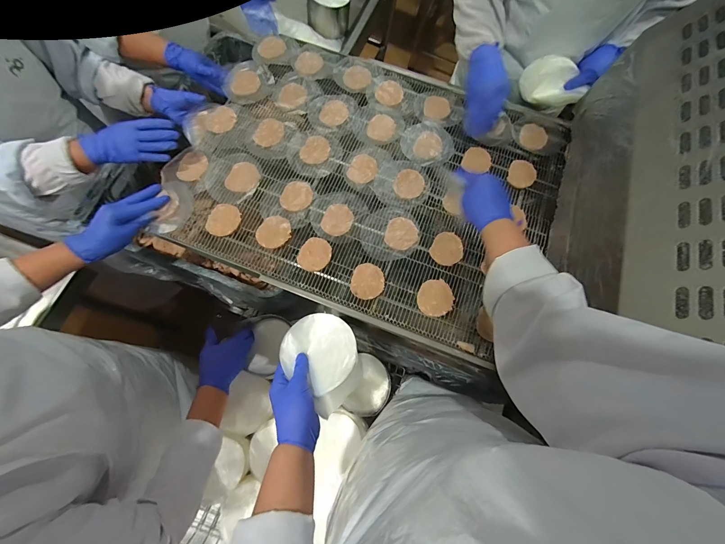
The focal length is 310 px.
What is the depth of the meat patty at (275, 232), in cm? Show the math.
Opposite edges: (255, 232), (291, 232)
Actual size: about 7.3 cm
Apparent size = 291 - 255 = 36 px
Depth = focal length * actual size / apparent size = 310 * 7.3 / 36 = 62.9 cm
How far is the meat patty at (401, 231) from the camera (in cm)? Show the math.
Opposite edges: (383, 237), (419, 236)
Actual size: about 7.4 cm
Apparent size = sqrt((419 - 383)^2 + (237 - 236)^2) = 36 px
Depth = focal length * actual size / apparent size = 310 * 7.4 / 36 = 63.7 cm
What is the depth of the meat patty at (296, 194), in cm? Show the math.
Opposite edges: (279, 197), (313, 197)
Actual size: about 7.1 cm
Apparent size = 313 - 279 = 34 px
Depth = focal length * actual size / apparent size = 310 * 7.1 / 34 = 64.7 cm
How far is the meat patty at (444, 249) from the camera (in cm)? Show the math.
Opposite edges: (446, 231), (446, 266)
Actual size: about 7.1 cm
Apparent size = 266 - 231 = 35 px
Depth = focal length * actual size / apparent size = 310 * 7.1 / 35 = 62.9 cm
